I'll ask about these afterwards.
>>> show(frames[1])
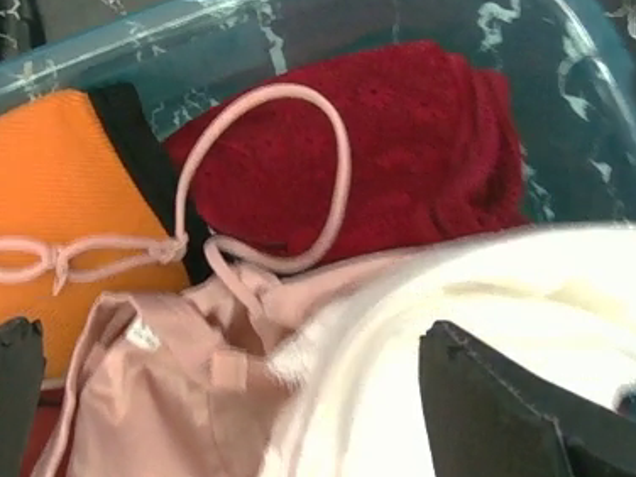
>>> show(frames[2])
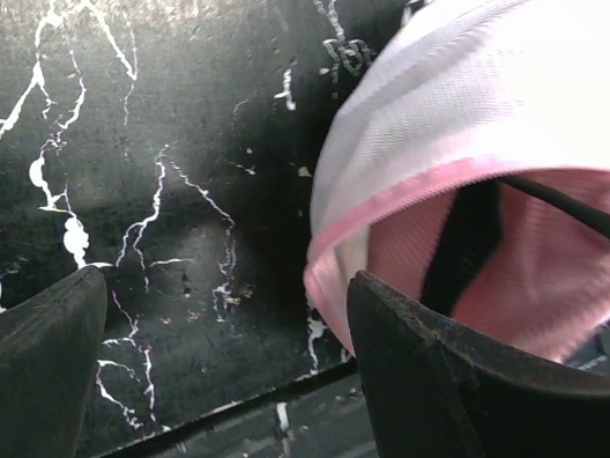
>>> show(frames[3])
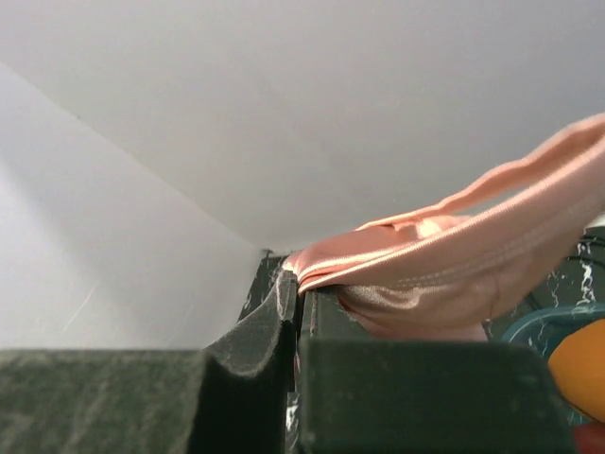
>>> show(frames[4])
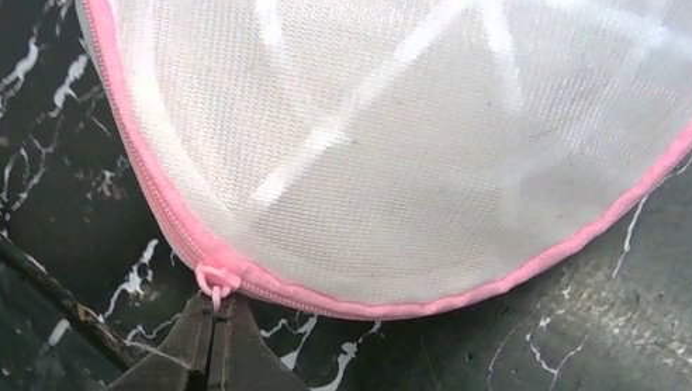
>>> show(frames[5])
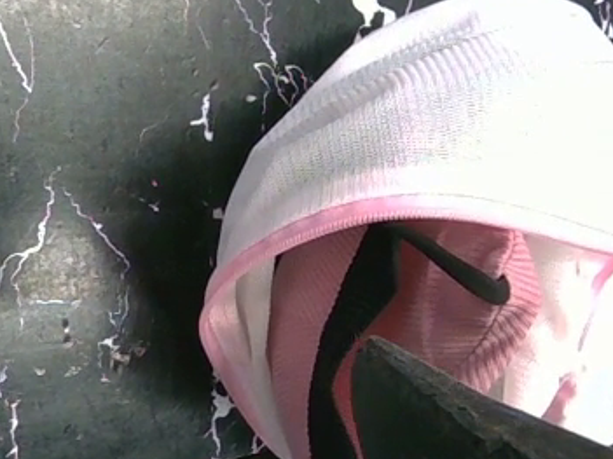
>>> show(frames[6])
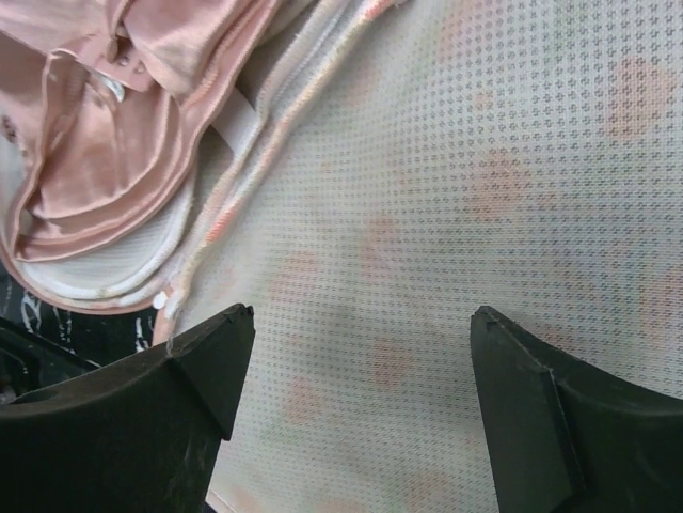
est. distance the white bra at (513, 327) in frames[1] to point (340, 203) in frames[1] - 3.3 inches
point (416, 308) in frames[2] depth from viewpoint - 4.6 inches
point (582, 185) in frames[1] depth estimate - 14.4 inches
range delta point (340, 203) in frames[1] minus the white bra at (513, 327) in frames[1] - 2.1 inches
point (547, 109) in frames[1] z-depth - 14.3 inches
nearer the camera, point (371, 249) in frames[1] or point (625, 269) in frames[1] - point (625, 269) in frames[1]
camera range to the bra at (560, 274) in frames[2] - 5.4 inches
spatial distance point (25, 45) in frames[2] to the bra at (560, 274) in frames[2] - 6.7 inches
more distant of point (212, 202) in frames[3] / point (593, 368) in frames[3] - point (212, 202) in frames[3]
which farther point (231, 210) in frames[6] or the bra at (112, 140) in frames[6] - the bra at (112, 140) in frames[6]
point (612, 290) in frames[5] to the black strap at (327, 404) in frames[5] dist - 9.4 inches
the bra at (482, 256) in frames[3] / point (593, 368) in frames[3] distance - 16.3 inches
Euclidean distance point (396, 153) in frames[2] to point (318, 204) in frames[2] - 1.5 inches
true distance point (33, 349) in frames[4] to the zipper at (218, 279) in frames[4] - 7.2 inches
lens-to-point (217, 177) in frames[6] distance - 8.5 inches
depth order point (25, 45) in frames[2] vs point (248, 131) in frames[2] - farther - point (248, 131) in frames[2]
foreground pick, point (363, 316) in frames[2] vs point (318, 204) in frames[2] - point (363, 316) in frames[2]
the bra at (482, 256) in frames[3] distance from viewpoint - 4.6 inches
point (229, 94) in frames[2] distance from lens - 7.5 inches
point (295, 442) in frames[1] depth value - 8.6 inches
